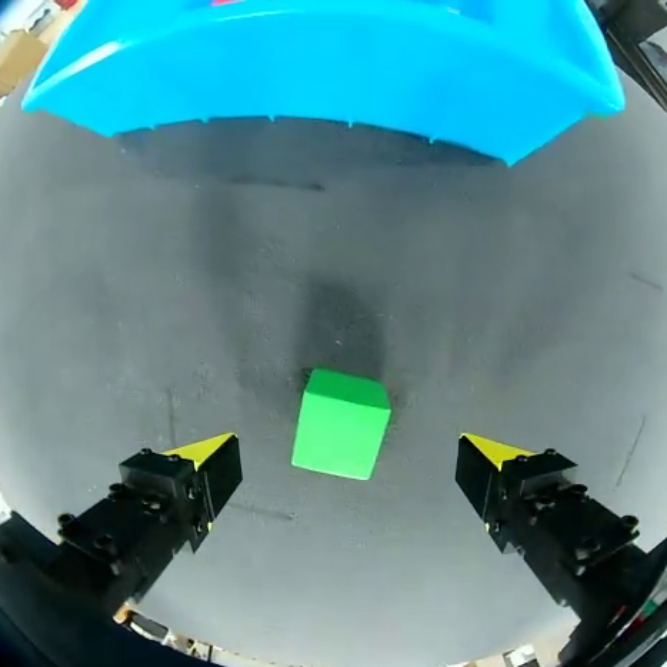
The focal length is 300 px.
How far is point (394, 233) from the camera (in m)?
0.111
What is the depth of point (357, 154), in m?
0.105
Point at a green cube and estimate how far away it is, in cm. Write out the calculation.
Location: (340, 423)
Edges: (298, 415), (385, 435)
Apparent size = sqrt((385 - 298)^2 + (435 - 415)^2) = 89 px
Physical size: about 2.8 cm
Distance = focal length * physical size / apparent size = 300 * 2.8 / 89 = 9.4 cm
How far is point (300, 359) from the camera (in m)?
0.118
